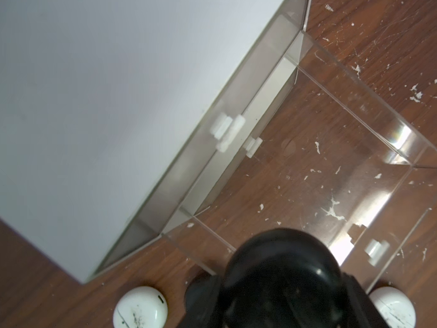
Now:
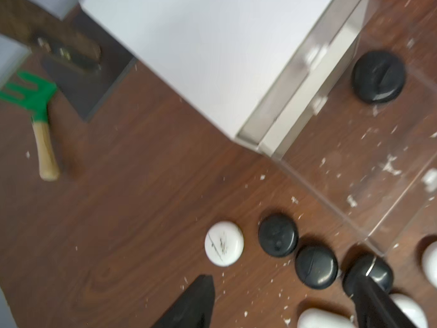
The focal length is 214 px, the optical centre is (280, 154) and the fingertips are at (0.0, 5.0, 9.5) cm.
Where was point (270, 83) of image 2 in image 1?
[153, 185]
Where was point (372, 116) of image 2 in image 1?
[315, 155]
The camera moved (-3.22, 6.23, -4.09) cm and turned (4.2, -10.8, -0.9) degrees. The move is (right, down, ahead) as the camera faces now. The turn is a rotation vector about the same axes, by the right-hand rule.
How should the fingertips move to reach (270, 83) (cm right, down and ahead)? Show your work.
In image 1: (153, 185)
Lens distortion: small
Corrected for the turn = (153, 185) rotated by (-4.2, 10.8, 0.9) degrees = (201, 196)
Parallax in y = 196 - 83 = 113 px
Pixels from centre = 196 - 154 = 42 px
Depth = (focal length * move down - pixels from centre * move ahead) / parallax = (214 * 6.23 - 42 * (-4.09)) / 113 = (1333.22 - (-171.78)) / 113 = 1505 / 113 = 13.3 cm
Right of the camera ~ -0.6 cm
Down from the camera ~ -4.1 cm
Offset = (right, down, depth) - fingertips = (-0.6, -4.1, 13.3) - (0.0, 5.0, 9.5) = (-0.6, -9.1, 3.8) cm
Between the fingers? no
